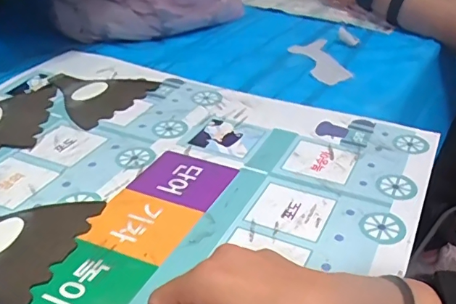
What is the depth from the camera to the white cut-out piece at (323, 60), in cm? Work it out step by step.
Opposite edges: (287, 49), (352, 76)
Real span across the view ≈ 10.6 cm
Span in the image = √((352 − 287)² + (76 − 49)²) = 70 px
Focal length ≈ 460 px
Depth = focal length × real span ÷ span in the image = 460 × 10.6 ÷ 70 = 69.7 cm
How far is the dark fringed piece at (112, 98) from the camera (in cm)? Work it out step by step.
Opposite edges: (48, 79), (159, 86)
Real span across the view ≈ 14.2 cm
Span in the image = √((159 − 48)² + (86 − 79)²) = 111 px
Depth = focal length × real span ÷ span in the image = 460 × 14.2 ÷ 111 = 58.8 cm
